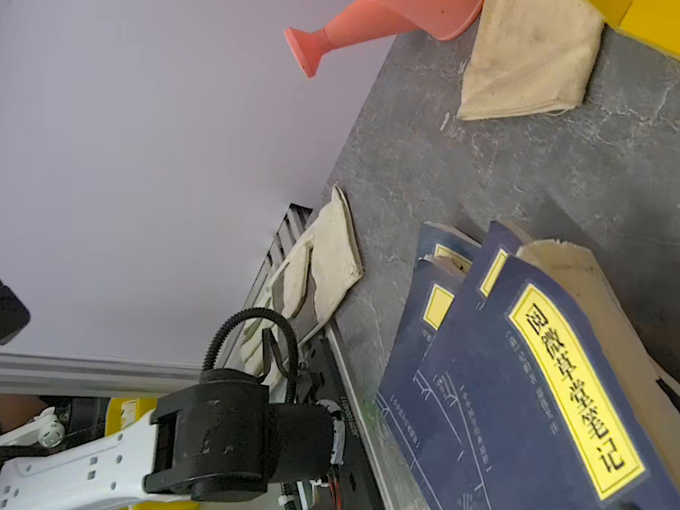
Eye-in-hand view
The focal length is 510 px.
1. How far off is the point at (x=30, y=188) from whoever took this picture?
A: 107.7 cm B: 66.1 cm
B
2. Tell me: the point at (x=186, y=110) or the point at (x=498, y=348), which is nearer the camera?
A: the point at (x=498, y=348) B: the point at (x=186, y=110)
A
3. Can you tell me whether the point at (x=243, y=379) or the point at (x=305, y=313) is closer to the camera?
A: the point at (x=243, y=379) B: the point at (x=305, y=313)
A
